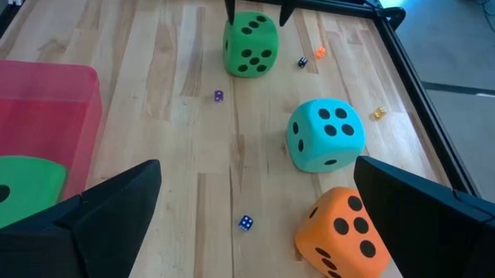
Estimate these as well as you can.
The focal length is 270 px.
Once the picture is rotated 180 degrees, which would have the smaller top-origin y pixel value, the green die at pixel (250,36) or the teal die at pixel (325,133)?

the teal die

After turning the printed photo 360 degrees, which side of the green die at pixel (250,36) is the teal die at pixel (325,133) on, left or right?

right

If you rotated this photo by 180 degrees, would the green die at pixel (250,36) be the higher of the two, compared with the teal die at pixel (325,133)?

no

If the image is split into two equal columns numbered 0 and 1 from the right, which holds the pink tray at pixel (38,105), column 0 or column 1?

column 1

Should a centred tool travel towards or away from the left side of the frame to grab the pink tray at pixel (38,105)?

towards

